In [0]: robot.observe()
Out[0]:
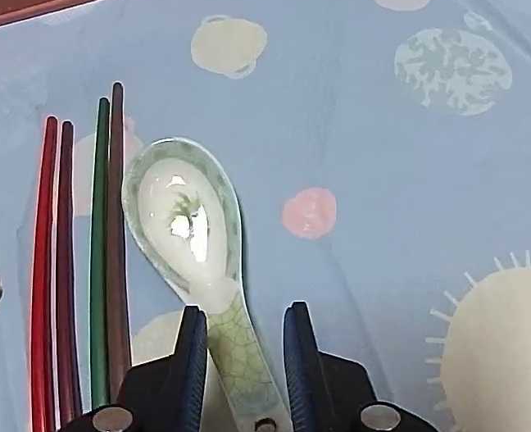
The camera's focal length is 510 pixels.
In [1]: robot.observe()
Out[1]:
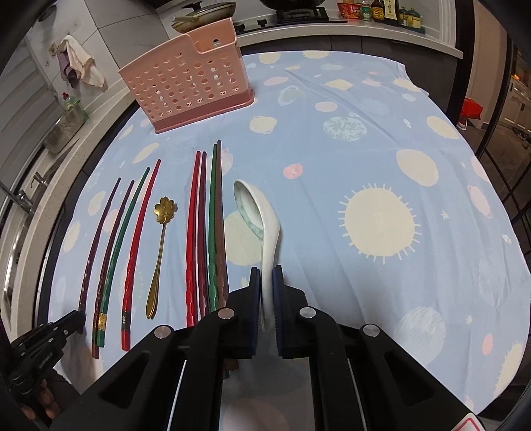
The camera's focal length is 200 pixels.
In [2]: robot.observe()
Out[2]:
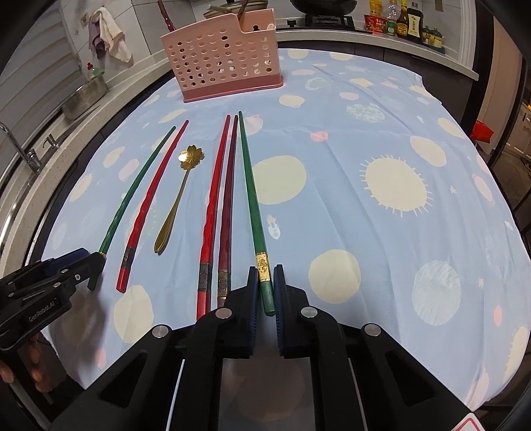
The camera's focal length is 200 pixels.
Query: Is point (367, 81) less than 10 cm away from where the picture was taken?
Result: No
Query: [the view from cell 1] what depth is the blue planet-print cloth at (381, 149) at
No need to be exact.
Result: Depth: 18 cm.
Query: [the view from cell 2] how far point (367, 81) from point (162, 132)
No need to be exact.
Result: Around 36 cm, point to point.
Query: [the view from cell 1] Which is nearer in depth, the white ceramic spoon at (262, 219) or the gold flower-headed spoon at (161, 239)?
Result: Pretty sure it's the white ceramic spoon.
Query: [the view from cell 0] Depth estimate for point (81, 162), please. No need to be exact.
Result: Looks like 20 cm.
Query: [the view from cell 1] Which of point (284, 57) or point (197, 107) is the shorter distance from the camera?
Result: It's point (197, 107).
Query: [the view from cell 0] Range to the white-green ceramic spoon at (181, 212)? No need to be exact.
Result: The depth is 17 cm.
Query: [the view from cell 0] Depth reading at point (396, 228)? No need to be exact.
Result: It's about 17 cm away.
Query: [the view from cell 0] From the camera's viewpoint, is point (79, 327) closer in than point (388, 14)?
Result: Yes
